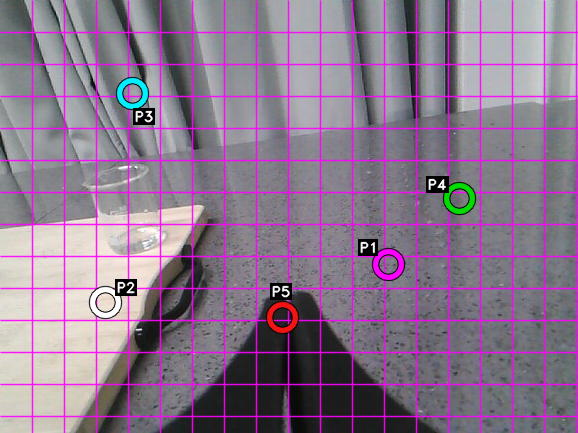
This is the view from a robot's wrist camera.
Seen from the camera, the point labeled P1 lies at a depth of thirty-two centimetres.
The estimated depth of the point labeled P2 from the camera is twenty-nine centimetres.
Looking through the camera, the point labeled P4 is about forty centimetres away.
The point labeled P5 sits ten centimetres from the camera.
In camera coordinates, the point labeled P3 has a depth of seventy-three centimetres.
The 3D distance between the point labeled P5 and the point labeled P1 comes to twenty-three centimetres.
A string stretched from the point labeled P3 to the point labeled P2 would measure fifty-two centimetres.
